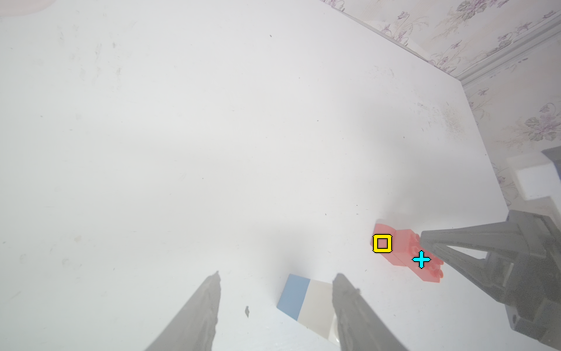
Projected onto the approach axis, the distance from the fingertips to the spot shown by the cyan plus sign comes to 102 mm.
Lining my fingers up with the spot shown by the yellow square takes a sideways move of 138 mm to the right.
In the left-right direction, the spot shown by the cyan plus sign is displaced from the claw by 171 mm to the right.
